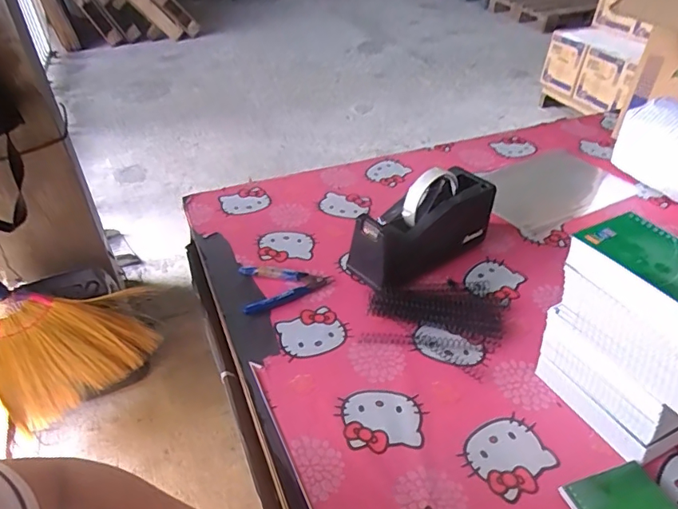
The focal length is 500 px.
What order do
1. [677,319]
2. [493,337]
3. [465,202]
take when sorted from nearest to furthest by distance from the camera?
[677,319]
[493,337]
[465,202]

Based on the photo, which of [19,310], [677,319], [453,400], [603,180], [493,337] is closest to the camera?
[677,319]

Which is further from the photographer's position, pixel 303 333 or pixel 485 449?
pixel 303 333

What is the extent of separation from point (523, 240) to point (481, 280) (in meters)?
0.14

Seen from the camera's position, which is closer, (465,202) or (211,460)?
(465,202)

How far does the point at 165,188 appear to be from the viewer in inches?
106.84

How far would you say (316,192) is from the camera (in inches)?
33.71

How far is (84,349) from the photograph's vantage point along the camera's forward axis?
138.7 cm

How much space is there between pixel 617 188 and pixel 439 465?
669mm

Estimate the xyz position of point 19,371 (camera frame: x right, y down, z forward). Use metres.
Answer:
(-0.862, 0.317, 1.288)

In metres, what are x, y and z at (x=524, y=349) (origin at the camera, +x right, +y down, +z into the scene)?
(0.213, 0.112, 0.570)

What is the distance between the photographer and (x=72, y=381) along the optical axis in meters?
1.40

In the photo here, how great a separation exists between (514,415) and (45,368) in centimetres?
130.7

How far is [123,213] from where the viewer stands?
2358 mm

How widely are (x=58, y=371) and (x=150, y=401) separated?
0.31 m

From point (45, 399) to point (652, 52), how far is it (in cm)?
163.0

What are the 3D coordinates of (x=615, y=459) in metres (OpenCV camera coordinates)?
(0.263, 0.196, 0.461)

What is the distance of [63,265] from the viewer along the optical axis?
155.2cm

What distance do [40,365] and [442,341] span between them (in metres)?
1.22

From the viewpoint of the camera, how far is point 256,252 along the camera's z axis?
719mm

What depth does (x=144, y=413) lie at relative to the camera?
1.52 m

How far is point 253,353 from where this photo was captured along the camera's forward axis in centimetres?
55.4

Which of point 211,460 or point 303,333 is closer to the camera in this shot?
point 303,333
